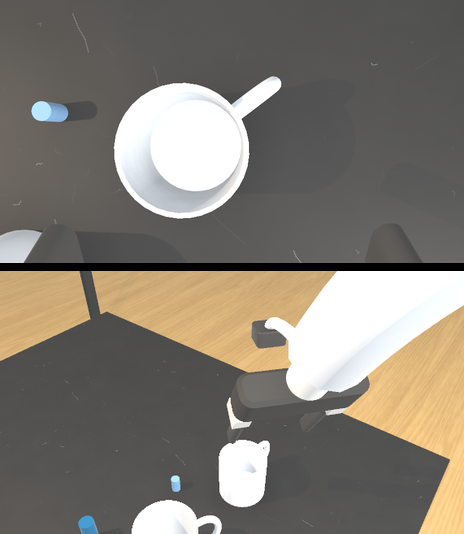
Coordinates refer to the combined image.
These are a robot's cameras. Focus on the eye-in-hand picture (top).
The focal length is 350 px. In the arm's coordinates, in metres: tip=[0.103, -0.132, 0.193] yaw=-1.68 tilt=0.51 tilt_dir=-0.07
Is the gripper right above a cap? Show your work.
Cap: at (49, 112)
Spot straight below the gripper: (230, 181)
Gap right in the picture ~ -0.130 m
Gap up in the picture ~ 0.053 m
Picture right, in the arm's axes = (cos(yaw), sin(yaw)) = (cos(-1.68), sin(-1.68)) = (-0.109, -0.994)
Picture up, in the arm's axes = (-sin(yaw), cos(yaw)) = (0.994, -0.109)
Move = gap right * picture right + gap up * picture up = -0.130 * (-0.109, -0.994) + 0.053 * (0.994, -0.109) = (0.067, 0.123) m
New position = tip + move = (0.103, -0.132) + (0.067, 0.123) = (0.170, -0.009) m
Length of the move = sqrt(0.067**2 + 0.123**2) = 0.140 m
Lined up (within 0.02 m)? 0.140 >= 0.02, so no
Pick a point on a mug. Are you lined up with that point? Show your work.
Mug: at (186, 147)
Spot straight below the gripper: (230, 181)
Gap right in the picture ~ -0.034 m
Gap up in the picture ~ 0.026 m
Picture right, in the arm's axes = (cos(yaw), sin(yaw)) = (cos(-1.68), sin(-1.68)) = (-0.109, -0.994)
Picture up, in the arm's axes = (-sin(yaw), cos(yaw)) = (0.994, -0.109)
Move = gap right * picture right + gap up * picture up = -0.034 * (-0.109, -0.994) + 0.026 * (0.994, -0.109) = (0.030, 0.031) m
New position = tip + move = (0.103, -0.132) + (0.030, 0.031) = (0.133, -0.101) m
Length of the move = sqrt(0.030**2 + 0.031**2) = 0.043 m
Lined up (within 0.02 m)? 0.043 >= 0.02, so no
